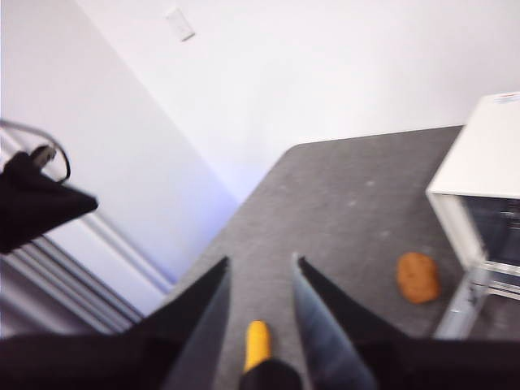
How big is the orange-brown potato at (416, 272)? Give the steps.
Physical size ≈ 7.9 cm
Edge pixels: (413, 252), (421, 303)
Size in pixels = √((421 − 413)² + (303 − 252)²) = 52 px
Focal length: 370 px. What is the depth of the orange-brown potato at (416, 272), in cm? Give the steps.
Distance from the camera = focal length × physical size ÷ size in pixels = 370 × 7.9 ÷ 52 = 56.2 cm
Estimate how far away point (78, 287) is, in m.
1.429
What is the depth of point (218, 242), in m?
1.041
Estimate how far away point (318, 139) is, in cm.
114.8
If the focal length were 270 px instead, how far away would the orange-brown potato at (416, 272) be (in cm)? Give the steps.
Distance from the camera = focal length × physical size ÷ size in pixels = 270 × 7.9 ÷ 52 = 41.0 cm
